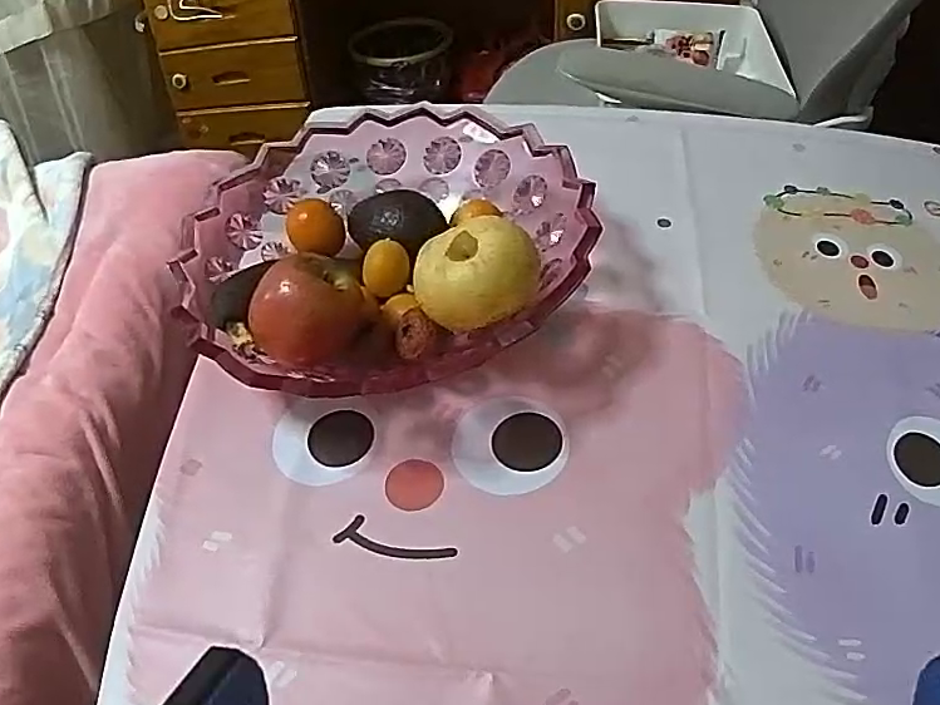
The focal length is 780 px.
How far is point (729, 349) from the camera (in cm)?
50.2
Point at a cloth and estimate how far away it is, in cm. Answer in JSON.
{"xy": [901, 467], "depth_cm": 45.4}
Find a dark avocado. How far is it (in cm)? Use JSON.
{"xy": [395, 216], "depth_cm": 49.0}
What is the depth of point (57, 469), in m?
0.588
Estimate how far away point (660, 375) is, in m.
0.488
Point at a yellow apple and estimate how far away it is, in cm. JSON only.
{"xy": [477, 275], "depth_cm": 41.5}
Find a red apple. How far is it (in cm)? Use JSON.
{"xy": [305, 316], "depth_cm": 40.7}
